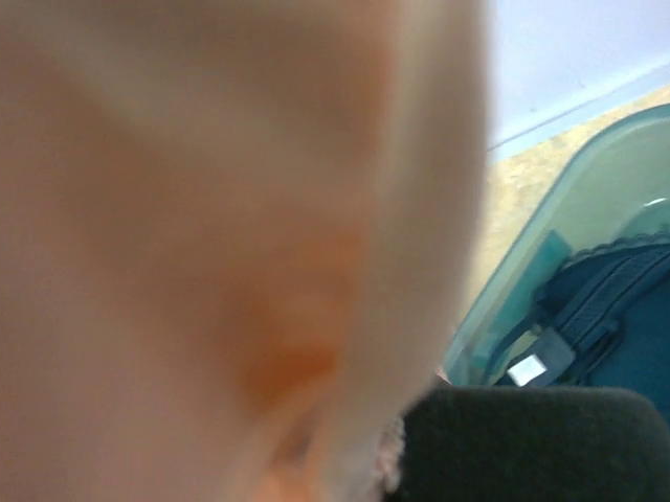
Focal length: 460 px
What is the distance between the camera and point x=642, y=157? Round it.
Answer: Somewhere near 33 cm.
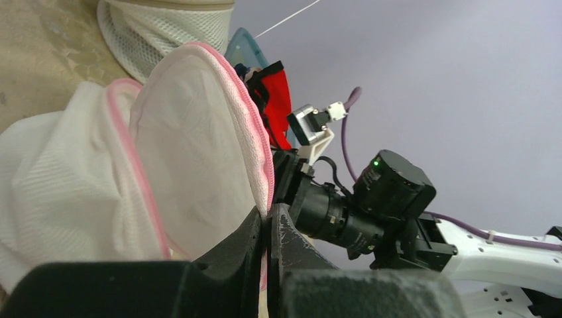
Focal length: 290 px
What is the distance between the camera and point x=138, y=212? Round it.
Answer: Somewhere near 18 cm.
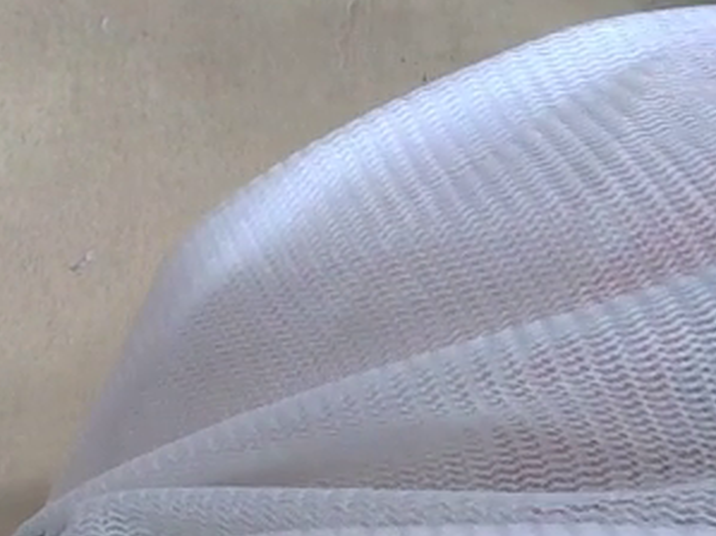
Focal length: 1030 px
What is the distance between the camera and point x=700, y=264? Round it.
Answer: Somewhere near 11 cm.
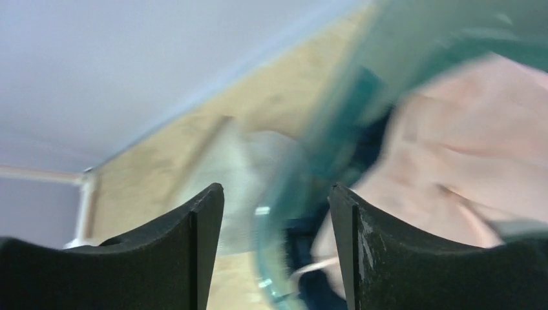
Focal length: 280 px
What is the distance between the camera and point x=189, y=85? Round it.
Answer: Somewhere near 53 cm.
